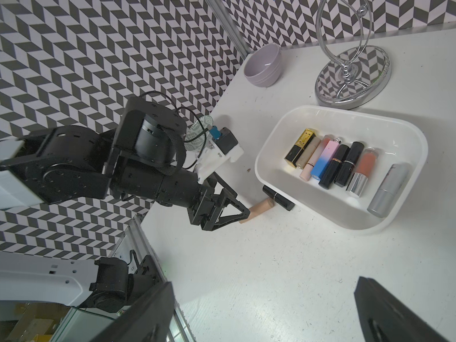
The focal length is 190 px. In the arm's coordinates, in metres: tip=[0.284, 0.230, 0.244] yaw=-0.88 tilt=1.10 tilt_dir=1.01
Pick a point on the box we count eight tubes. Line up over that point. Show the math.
Box we count eight tubes: pixel (357, 210)
Spot straight below the gripper: (340, 300)
Error right in the image ~ 0.051 m
Error up in the image ~ 0.115 m
Image right, in the arm's axes = (cos(yaw), sin(yaw)) = (cos(-0.88), sin(-0.88)) = (0.637, -0.771)
Image up, in the arm's axes = (-sin(yaw), cos(yaw)) = (0.771, 0.637)
Move = error right * image right + error up * image up = 0.051 * (0.637, -0.771) + 0.115 * (0.771, 0.637) = (0.121, 0.034) m
New position = tip + move = (0.284, 0.230) + (0.121, 0.034) = (0.405, 0.264) m
Length of the move = sqrt(0.121**2 + 0.034**2) = 0.126 m
Lined up before the move (within 0.02 m)? 0.126 >= 0.02, so no
